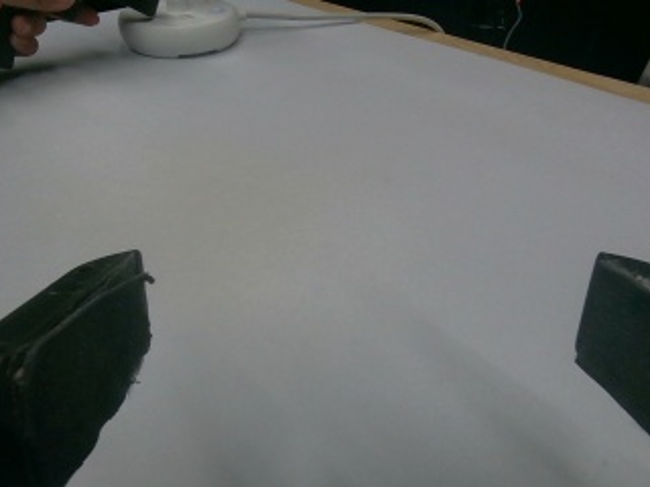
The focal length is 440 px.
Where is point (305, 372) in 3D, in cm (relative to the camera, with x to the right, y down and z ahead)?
(-0.8, 5.0, 17.2)

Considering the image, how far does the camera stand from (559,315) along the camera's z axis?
197mm

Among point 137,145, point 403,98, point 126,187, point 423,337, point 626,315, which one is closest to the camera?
point 626,315

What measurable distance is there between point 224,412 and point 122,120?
0.245m

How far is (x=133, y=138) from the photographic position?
29.8 centimetres

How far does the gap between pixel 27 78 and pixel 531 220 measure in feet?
1.335

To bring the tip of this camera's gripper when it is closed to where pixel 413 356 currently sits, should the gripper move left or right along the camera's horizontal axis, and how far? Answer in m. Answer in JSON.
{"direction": "right", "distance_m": 0.029}

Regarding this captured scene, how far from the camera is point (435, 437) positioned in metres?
0.155

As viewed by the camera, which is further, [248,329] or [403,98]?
[403,98]

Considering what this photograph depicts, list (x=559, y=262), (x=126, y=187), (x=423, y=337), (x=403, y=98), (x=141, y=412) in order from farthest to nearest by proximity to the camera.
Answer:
(x=403, y=98)
(x=126, y=187)
(x=559, y=262)
(x=423, y=337)
(x=141, y=412)

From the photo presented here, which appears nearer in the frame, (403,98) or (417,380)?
(417,380)

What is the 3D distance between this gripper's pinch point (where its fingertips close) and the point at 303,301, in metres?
0.089

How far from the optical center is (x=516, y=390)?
16.9 cm

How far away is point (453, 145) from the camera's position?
305 mm

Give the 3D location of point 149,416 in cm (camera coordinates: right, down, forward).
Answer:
(-6.3, 6.2, 15.6)

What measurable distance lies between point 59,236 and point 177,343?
0.100 meters

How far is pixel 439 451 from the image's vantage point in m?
0.151

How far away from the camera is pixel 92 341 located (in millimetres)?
69

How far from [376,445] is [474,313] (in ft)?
0.250

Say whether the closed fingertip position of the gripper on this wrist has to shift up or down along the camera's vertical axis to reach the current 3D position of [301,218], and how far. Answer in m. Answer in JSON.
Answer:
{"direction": "up", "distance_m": 0.022}

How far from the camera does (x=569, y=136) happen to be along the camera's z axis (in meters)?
0.319

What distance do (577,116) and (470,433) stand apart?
0.288 metres

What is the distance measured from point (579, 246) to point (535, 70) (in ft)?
0.856

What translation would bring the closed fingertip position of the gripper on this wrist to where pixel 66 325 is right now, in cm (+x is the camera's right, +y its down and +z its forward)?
(-4.4, 0.3, -4.9)

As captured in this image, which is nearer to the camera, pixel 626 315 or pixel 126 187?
pixel 626 315

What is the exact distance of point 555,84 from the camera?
38.8 cm

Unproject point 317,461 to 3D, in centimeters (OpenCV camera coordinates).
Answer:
(-0.2, 7.3, 14.7)
